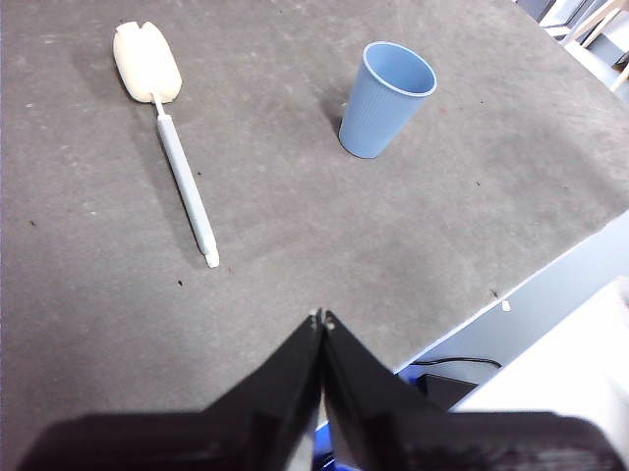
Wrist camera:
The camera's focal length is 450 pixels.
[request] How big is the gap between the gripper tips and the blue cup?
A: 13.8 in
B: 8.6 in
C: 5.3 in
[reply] A: 13.8 in
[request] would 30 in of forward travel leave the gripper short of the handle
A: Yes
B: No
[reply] B: No
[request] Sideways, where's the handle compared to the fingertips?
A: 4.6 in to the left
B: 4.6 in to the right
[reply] A: 4.6 in to the left
